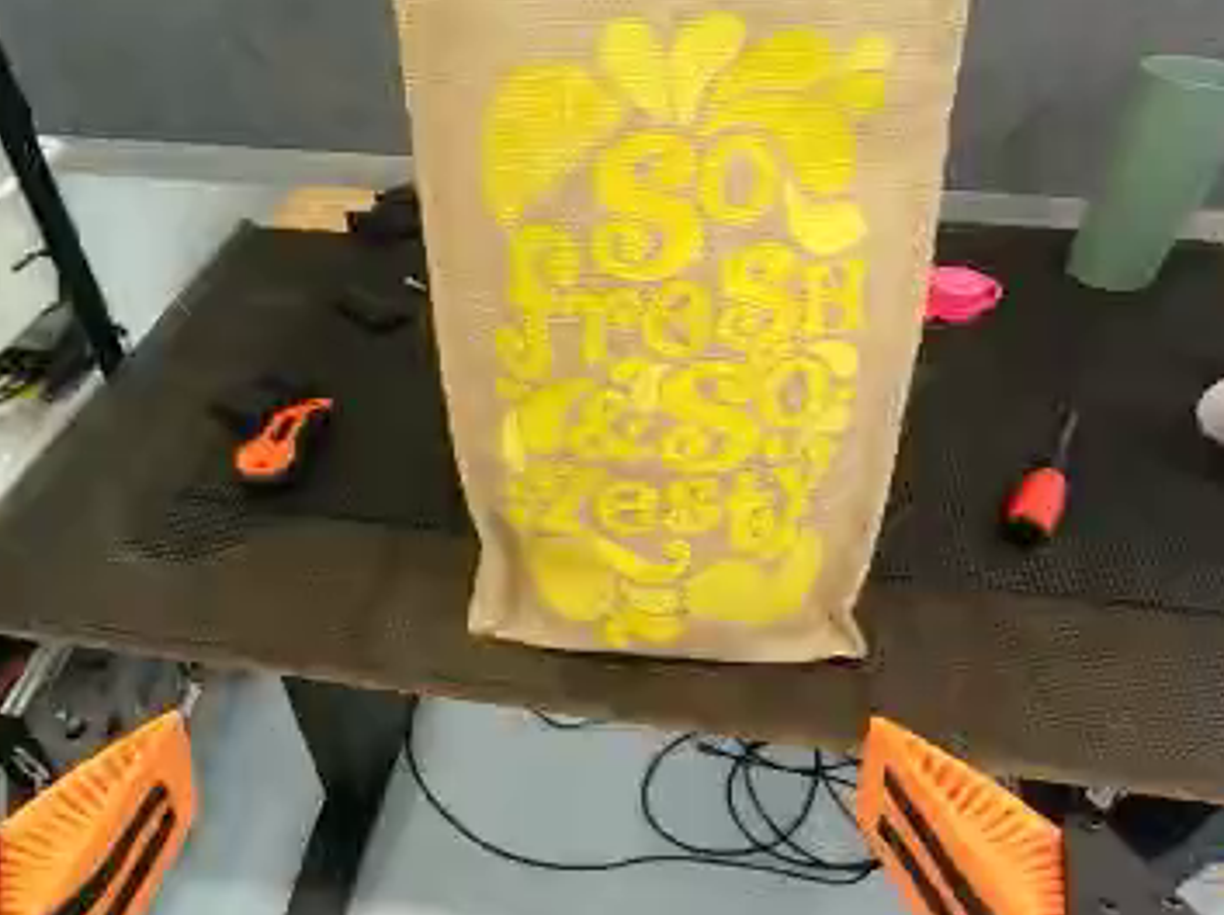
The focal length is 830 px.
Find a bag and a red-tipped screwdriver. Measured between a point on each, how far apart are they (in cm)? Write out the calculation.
Bag: pixel (688, 362), depth ≈ 35.1 cm
Red-tipped screwdriver: pixel (1045, 486), depth ≈ 51.8 cm
Difference in the image plane ≈ 25.9 cm
Depth difference = 51.8 - 35.1 = 16.7 cm
Straight-line distance = √(difference in the image plane² + depth difference²) = √(25.9² + 16.7²) = 30.8 cm
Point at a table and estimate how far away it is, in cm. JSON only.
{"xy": [202, 486], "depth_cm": 56.8}
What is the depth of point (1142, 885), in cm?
12.4
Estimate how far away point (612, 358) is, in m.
0.348
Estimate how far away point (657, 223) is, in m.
0.321
